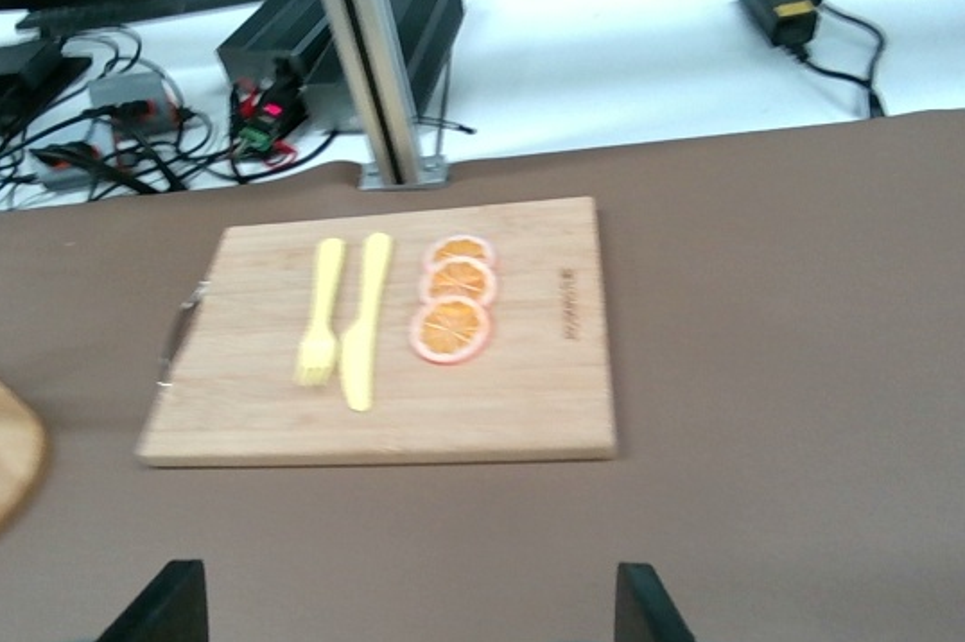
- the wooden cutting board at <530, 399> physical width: 32.6 cm
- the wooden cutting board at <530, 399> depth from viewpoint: 46.2 cm
